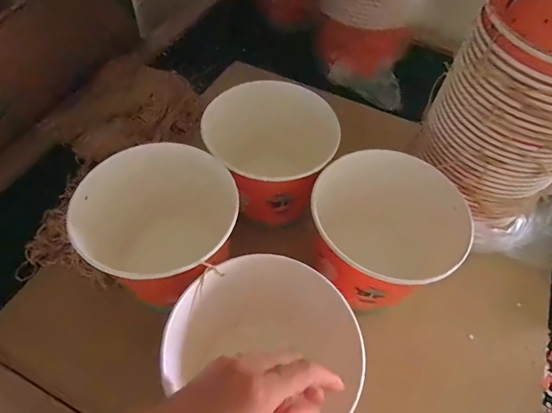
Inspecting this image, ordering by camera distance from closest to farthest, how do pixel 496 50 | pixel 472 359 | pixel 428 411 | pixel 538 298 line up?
1. pixel 496 50
2. pixel 428 411
3. pixel 472 359
4. pixel 538 298

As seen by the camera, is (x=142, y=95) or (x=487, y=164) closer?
(x=487, y=164)

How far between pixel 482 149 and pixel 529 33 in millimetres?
120

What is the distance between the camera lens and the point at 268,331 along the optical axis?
0.34 metres

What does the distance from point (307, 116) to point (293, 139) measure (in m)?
0.03

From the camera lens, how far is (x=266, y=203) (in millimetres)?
470

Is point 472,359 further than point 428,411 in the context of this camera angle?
Yes

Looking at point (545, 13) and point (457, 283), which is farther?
point (457, 283)

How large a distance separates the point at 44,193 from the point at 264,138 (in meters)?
0.35

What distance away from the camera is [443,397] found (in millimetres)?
412

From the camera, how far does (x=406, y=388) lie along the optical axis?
1.374 feet

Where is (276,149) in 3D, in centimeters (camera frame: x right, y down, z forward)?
(0.1, -6.9, 47.0)

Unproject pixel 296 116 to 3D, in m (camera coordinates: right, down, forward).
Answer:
(0.025, -0.108, 0.463)

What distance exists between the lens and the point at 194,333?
0.35m

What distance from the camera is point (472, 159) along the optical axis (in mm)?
417

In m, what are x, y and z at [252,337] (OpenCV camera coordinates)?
(-0.021, 0.117, 0.344)

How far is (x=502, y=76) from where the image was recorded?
0.35 m

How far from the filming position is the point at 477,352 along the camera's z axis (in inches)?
17.66

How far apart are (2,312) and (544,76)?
23.98 inches

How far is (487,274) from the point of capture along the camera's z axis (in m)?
0.51

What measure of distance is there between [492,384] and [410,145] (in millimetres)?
370

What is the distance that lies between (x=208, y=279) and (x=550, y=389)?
1.358 feet

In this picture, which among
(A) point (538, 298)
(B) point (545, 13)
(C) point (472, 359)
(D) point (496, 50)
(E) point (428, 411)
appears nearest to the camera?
(B) point (545, 13)
